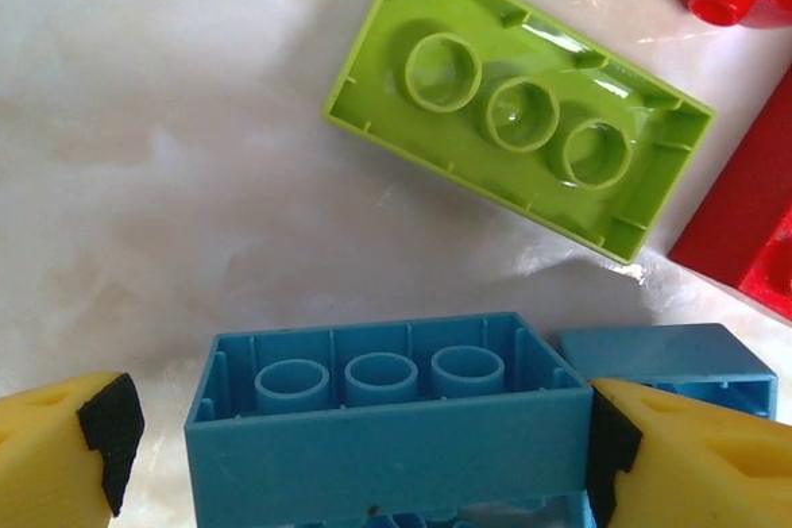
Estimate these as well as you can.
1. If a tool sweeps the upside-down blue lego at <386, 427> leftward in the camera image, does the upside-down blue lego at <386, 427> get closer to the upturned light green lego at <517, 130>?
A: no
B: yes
A
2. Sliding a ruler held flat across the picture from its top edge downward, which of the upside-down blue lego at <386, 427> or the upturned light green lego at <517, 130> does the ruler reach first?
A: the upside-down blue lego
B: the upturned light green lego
B
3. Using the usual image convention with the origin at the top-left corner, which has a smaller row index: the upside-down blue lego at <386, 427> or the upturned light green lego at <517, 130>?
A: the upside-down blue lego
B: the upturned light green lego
B
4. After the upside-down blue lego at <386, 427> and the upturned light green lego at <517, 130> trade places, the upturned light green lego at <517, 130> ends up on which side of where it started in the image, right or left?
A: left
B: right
A
